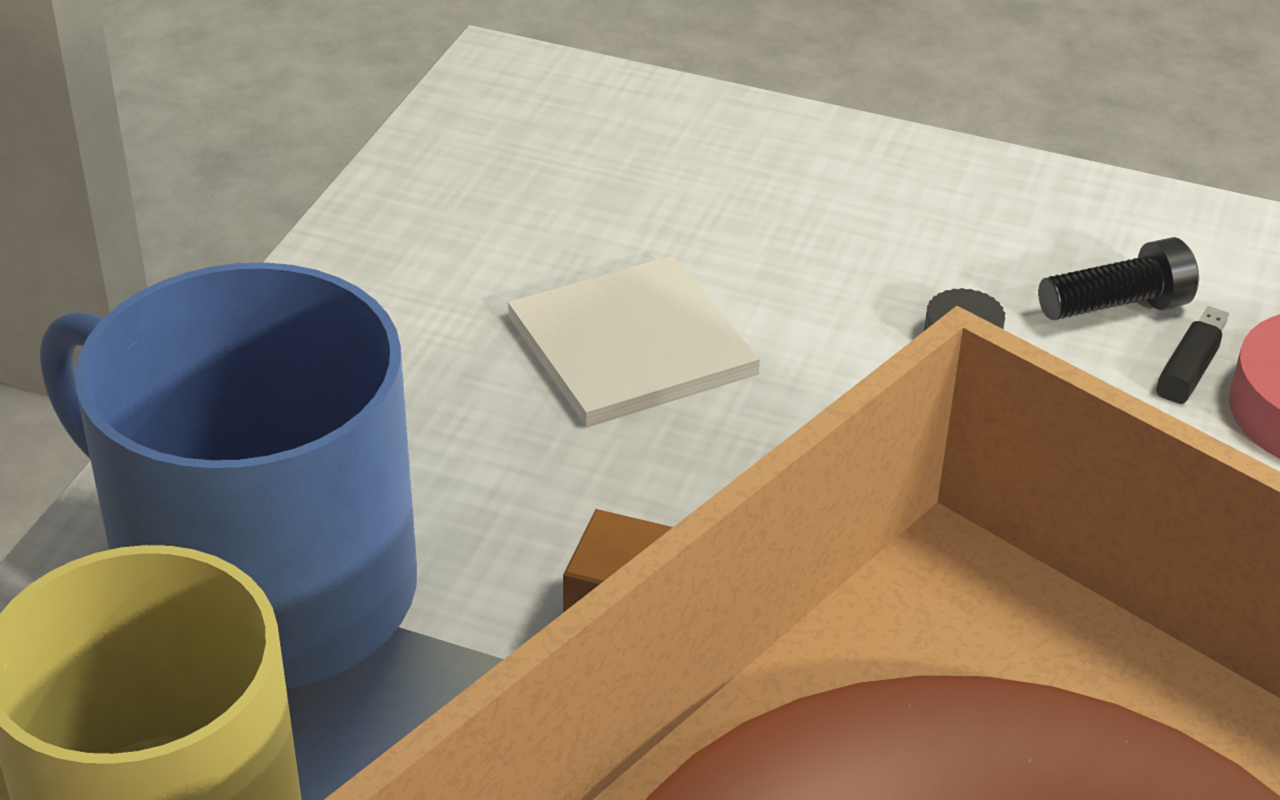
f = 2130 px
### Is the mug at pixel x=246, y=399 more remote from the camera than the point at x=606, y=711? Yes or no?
yes

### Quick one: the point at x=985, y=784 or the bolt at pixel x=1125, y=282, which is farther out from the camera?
the bolt at pixel x=1125, y=282

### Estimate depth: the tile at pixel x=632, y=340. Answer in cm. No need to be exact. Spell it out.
seventy-four centimetres

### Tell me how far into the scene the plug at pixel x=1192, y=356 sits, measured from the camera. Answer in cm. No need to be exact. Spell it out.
seventy-three centimetres

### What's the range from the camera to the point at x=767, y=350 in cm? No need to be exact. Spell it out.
seventy-five centimetres

